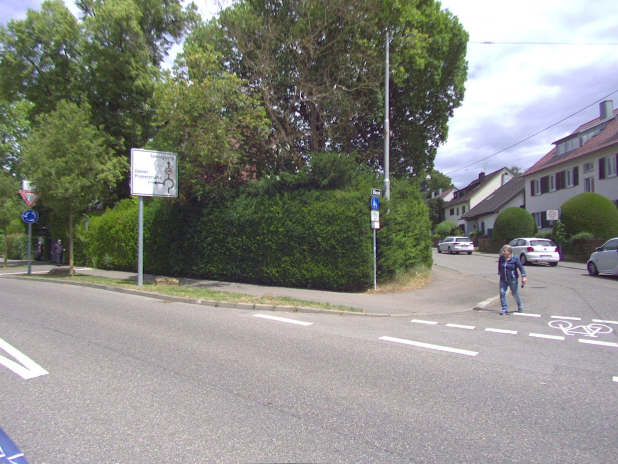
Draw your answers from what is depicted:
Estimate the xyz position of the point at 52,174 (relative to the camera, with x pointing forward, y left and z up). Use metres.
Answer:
(15.31, 10.52, 2.27)

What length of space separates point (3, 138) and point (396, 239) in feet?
189

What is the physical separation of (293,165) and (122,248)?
1044 cm

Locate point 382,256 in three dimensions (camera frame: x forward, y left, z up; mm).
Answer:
(12131, -2284, -728)

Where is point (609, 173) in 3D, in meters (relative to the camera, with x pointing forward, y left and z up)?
(26.19, -19.60, 3.74)

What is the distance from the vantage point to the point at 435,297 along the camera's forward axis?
1046cm

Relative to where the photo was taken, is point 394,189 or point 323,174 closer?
point 323,174

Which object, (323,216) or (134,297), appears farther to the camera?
(323,216)

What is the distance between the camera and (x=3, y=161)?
48.9 meters

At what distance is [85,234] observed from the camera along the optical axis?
79.6ft

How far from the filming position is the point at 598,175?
27.0 metres

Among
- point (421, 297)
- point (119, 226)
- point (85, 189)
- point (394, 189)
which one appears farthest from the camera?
point (119, 226)

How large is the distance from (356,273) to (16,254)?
117ft

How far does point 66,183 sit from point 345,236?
1110 cm

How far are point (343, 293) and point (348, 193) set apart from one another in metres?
3.04

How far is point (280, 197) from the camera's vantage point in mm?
13749

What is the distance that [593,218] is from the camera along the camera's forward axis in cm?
2193

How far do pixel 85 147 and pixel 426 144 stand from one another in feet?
50.3

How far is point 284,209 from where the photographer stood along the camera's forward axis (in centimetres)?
1328

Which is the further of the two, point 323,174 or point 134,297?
point 323,174

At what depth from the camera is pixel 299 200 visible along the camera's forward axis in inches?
518

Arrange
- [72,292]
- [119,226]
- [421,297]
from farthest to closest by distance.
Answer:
[119,226] → [72,292] → [421,297]

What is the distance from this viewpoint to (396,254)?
12.4 meters
